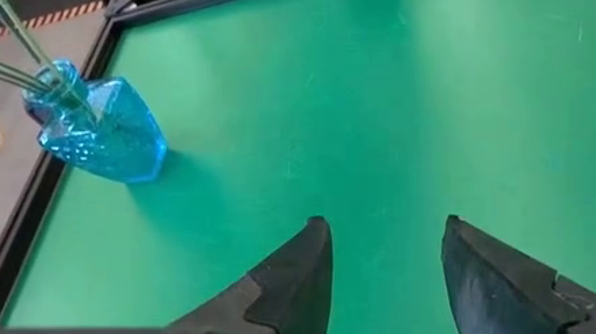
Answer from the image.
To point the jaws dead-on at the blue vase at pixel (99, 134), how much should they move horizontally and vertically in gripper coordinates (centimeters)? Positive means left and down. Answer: (22.1, 4.9)
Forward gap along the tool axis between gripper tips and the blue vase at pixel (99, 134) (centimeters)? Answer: 25.5
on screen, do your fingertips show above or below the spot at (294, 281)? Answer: above
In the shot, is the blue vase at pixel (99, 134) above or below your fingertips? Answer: above
